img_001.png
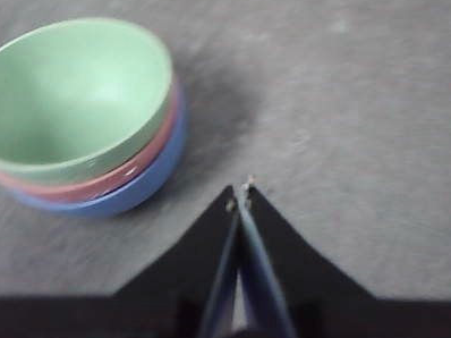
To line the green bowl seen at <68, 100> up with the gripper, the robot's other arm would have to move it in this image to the right.
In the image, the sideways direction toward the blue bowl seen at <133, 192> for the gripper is left.
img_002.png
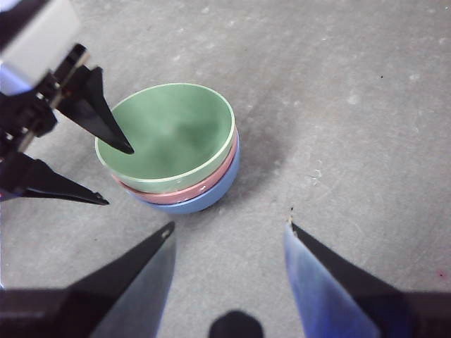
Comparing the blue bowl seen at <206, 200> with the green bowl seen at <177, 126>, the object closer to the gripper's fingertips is the blue bowl.
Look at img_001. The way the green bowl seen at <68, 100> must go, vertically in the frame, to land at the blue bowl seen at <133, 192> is down.
